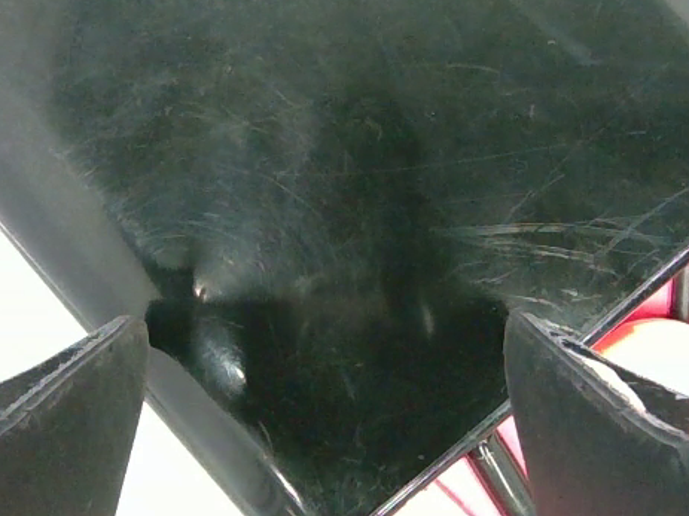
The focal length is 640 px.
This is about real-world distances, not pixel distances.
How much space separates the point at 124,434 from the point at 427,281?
0.075 metres

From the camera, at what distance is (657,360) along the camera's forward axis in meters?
0.207

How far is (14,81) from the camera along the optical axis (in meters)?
0.142

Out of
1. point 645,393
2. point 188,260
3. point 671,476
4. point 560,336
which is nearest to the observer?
point 671,476

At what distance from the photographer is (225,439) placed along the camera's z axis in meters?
0.155

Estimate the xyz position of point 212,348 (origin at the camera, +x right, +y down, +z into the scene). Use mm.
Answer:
(-31, 21, 151)

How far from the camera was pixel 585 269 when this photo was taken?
156 millimetres

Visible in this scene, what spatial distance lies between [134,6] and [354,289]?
0.081 meters

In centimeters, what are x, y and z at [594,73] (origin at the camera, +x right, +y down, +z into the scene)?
(5.9, -4.4, 15.2)

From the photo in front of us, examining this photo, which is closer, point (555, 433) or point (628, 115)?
point (555, 433)

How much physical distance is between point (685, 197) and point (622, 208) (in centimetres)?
1.6

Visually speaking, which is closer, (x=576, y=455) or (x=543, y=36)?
(x=576, y=455)

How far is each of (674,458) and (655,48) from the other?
11.3 cm

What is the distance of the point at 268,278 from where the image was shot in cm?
14.9

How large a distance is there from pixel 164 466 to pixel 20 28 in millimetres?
253

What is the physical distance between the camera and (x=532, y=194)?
0.502 ft

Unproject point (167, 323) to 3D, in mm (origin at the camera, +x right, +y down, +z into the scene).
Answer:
(-42, 15, 151)

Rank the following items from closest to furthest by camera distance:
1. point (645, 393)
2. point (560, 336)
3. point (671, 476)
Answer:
1. point (671, 476)
2. point (645, 393)
3. point (560, 336)

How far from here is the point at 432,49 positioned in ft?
0.485

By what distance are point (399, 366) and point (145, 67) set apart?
9.0 centimetres

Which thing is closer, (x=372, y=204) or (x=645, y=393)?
(x=645, y=393)

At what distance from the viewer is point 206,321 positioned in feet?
0.493

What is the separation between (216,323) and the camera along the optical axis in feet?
0.494
